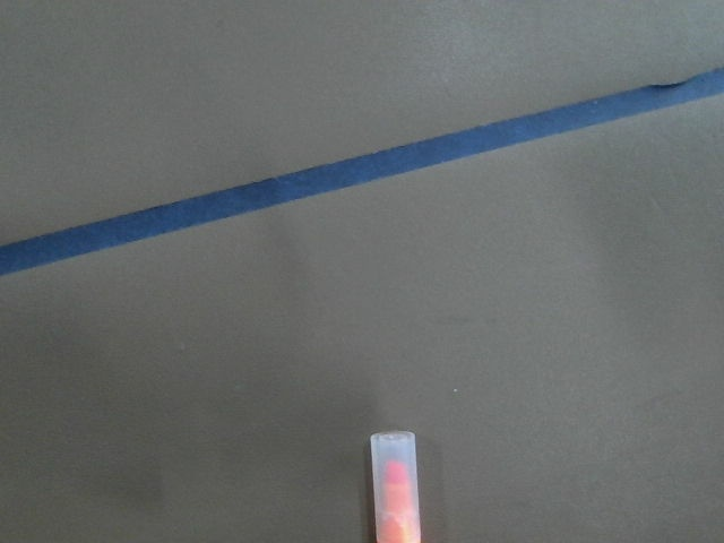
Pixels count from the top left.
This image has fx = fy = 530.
Please report the distance between the lens and point (476, 87).
[a] 0.205 metres [b] 0.396 metres
-> [a]
the depth at point (151, 226)?
[a] 0.359 metres [b] 0.189 metres
-> [b]
What's the distance from my viewpoint to point (227, 220)?
[a] 0.192 metres [b] 0.108 metres [c] 0.034 metres [d] 0.060 metres
-> [a]
Quick one: depth of point (532, 457)?
[a] 0.044 metres [b] 0.021 metres [c] 0.199 metres [d] 0.094 metres
-> [c]
Checking: how far is point (35, 255) from my camera right now?
[a] 0.272 metres [b] 0.184 metres [c] 0.402 metres [d] 0.125 metres
-> [b]
Depth of point (431, 319) from the viewer?
[a] 0.198 metres [b] 0.351 metres [c] 0.622 metres [d] 1.102 metres
-> [a]
Could you estimate how far point (164, 243) is from the camera?
[a] 0.080 metres [b] 0.123 metres [c] 0.189 metres
-> [c]
How far is it from point (164, 243) over to point (35, 255)?
[a] 0.023 metres [b] 0.044 metres
-> [b]
